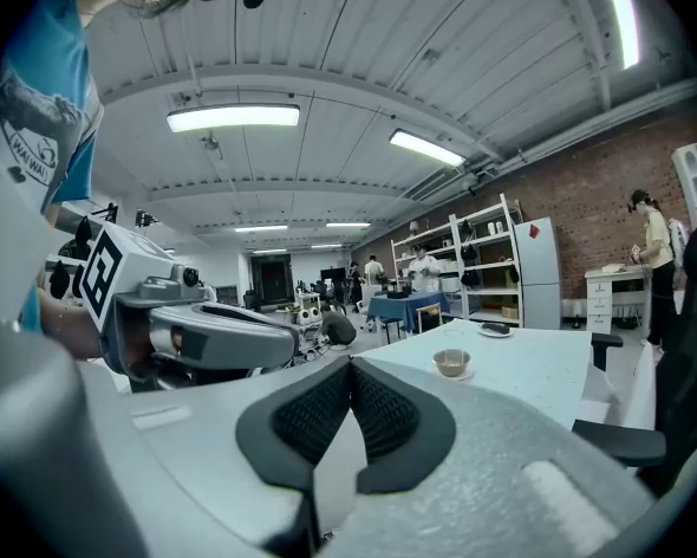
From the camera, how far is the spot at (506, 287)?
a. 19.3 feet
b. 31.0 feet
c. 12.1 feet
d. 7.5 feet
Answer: d
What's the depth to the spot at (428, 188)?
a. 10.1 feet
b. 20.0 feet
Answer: a
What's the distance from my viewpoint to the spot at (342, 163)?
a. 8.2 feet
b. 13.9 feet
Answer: a
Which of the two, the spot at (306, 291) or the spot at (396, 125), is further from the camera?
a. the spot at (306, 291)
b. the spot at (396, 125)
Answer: a
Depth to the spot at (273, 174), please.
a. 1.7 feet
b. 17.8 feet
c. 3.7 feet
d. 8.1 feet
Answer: d
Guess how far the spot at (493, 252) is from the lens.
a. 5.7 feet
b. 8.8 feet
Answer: b
